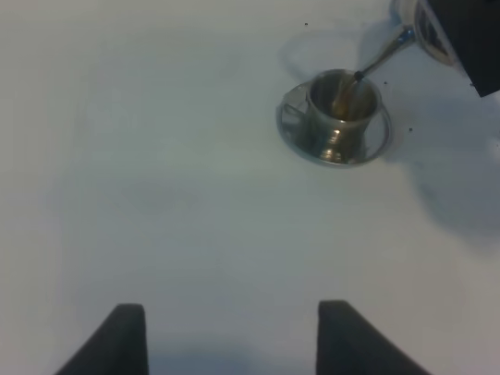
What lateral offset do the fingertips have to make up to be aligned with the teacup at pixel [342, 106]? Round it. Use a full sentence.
Laterally, the teacup at pixel [342, 106] lies away from the gripper tips by 8 cm right.

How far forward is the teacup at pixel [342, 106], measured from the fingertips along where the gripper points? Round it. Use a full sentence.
Measured along the approach axis, the fingertips are short of the teacup at pixel [342, 106] by 27 cm.

